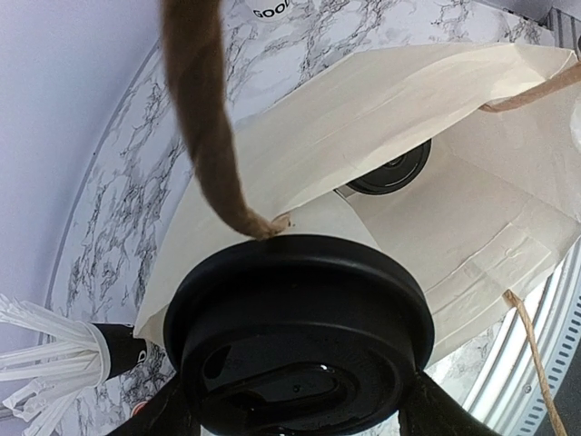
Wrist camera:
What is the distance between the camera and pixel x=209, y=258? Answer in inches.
3 inches.

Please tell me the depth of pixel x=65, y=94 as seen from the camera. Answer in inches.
16 inches.

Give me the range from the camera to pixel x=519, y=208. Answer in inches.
7 inches.

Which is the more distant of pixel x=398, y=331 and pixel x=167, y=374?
Pixel x=167, y=374.

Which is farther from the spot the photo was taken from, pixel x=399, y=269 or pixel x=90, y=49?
Pixel x=90, y=49.

